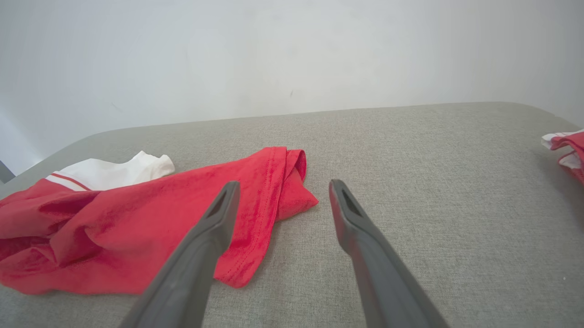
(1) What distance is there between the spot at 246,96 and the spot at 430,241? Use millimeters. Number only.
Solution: 571
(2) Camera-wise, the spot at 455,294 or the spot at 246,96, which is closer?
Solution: spot at 455,294
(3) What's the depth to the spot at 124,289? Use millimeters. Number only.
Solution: 187
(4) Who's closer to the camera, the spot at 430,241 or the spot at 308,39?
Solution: spot at 430,241
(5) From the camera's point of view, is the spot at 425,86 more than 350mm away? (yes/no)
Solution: Yes.
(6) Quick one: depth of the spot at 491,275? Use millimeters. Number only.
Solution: 154
